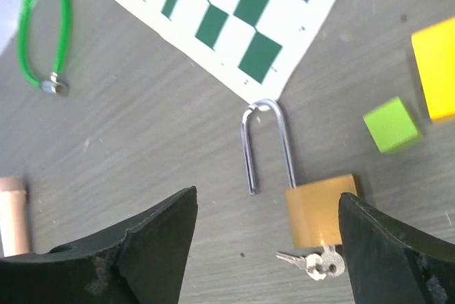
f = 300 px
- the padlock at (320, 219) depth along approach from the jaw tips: 2.1 centimeters.
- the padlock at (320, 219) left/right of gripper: Right.
